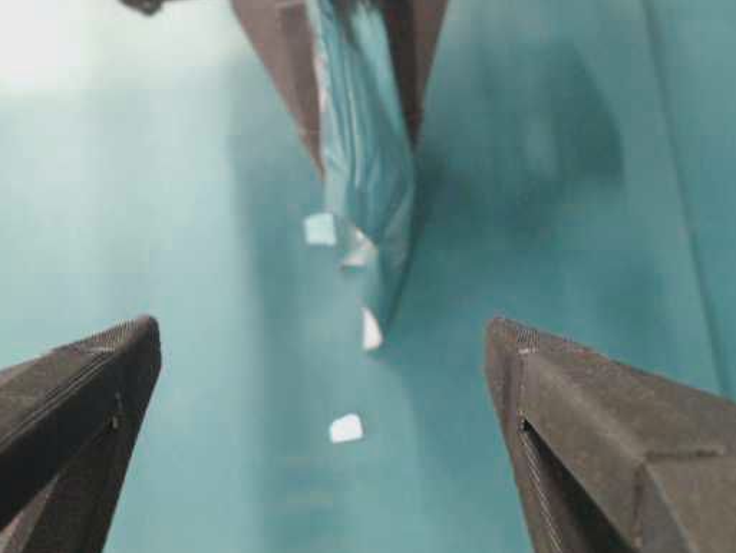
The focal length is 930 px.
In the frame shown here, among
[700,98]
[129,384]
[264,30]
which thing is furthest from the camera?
[700,98]

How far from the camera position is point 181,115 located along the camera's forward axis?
40.7 cm

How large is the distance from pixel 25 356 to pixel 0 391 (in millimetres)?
284

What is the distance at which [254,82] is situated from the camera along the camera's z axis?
41.1cm

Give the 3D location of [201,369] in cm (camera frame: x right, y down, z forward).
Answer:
(-6.8, 3.8, 37.6)

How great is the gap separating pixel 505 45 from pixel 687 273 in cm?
12.5

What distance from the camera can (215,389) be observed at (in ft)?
1.226

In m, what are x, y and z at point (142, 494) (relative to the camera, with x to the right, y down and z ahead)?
(-0.089, 0.086, 0.362)

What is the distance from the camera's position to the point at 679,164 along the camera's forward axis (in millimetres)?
399

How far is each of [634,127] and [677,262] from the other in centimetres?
6.1

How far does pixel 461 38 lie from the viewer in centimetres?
41.6

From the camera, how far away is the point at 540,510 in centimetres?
12.6

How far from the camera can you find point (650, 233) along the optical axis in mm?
391

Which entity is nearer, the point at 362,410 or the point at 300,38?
the point at 300,38

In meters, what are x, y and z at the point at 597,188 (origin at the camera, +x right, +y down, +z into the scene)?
(0.096, -0.036, 0.396)

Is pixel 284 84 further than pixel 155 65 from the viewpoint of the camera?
No

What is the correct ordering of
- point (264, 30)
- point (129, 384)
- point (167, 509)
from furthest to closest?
point (167, 509)
point (264, 30)
point (129, 384)

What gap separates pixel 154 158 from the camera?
0.402 metres

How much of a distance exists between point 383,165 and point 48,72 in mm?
238

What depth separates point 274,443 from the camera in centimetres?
36.8

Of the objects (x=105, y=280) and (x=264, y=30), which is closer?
(x=264, y=30)

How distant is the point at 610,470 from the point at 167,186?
325 mm

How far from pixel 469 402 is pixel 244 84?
0.169 metres
